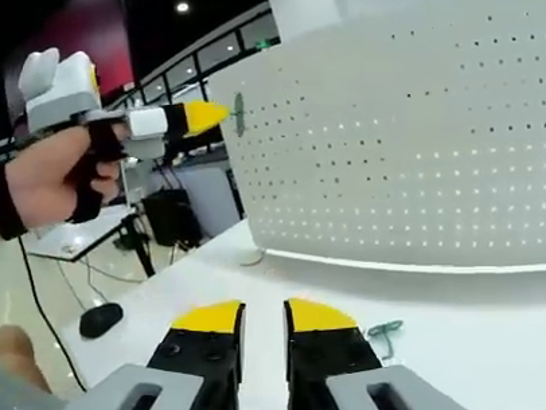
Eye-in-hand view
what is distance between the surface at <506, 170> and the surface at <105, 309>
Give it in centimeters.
65.5 cm
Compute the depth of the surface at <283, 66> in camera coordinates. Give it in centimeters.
38.9 cm
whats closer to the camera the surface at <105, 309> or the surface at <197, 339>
the surface at <197, 339>
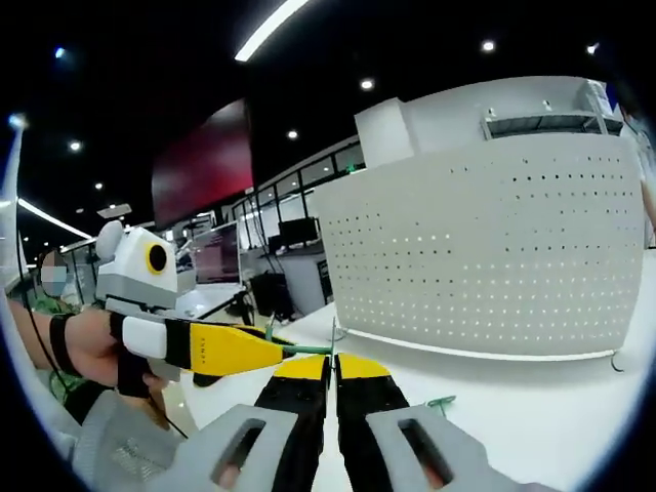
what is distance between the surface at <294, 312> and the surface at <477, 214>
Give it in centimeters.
255.8 cm
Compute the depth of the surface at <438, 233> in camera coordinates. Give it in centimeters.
33.0 cm
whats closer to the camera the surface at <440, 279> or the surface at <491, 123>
the surface at <440, 279>
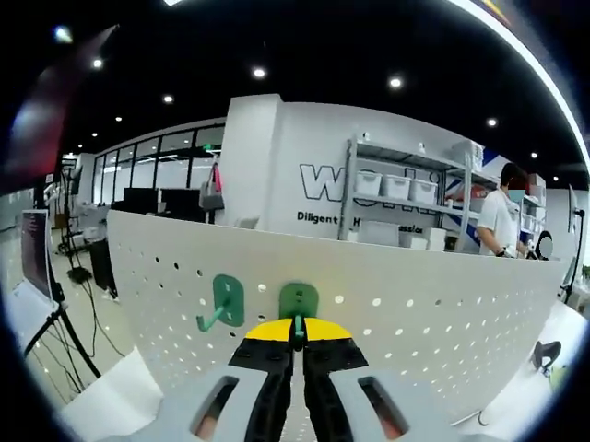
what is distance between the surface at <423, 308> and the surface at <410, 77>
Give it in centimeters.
284.7 cm
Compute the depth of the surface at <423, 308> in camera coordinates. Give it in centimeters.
11.2 cm
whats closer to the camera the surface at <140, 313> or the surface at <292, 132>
the surface at <140, 313>
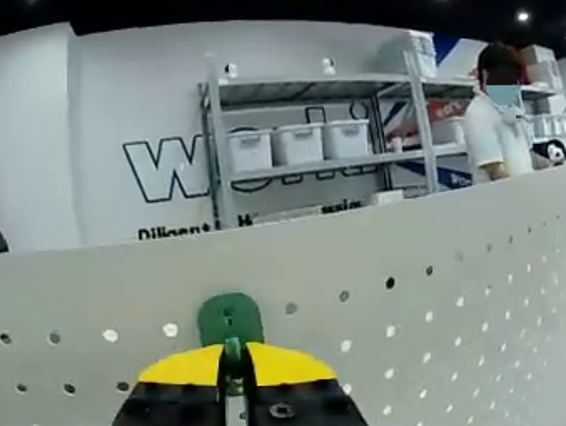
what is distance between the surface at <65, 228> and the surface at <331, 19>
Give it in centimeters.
295.0 cm
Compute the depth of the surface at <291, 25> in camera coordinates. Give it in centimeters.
277.1 cm
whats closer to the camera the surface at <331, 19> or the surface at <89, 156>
the surface at <89, 156>
